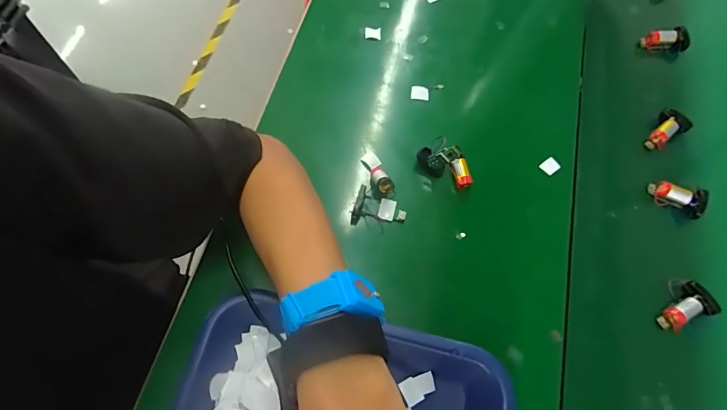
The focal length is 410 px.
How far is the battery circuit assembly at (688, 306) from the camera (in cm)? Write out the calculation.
Endpoints: (655, 320), (711, 295)
Physical size ≈ 5.6 cm
Size in pixels = sqrt((711 - 655)^2 + (320 - 295)^2) = 61 px
Distance = focal length * physical size / size in pixels = 410 * 5.6 / 61 = 37.6 cm
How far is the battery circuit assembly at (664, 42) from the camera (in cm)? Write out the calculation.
Endpoints: (638, 46), (689, 37)
Physical size ≈ 6.5 cm
Size in pixels = sqrt((689 - 638)^2 + (46 - 37)^2) = 52 px
Distance = focal length * physical size / size in pixels = 410 * 6.5 / 52 = 51.2 cm
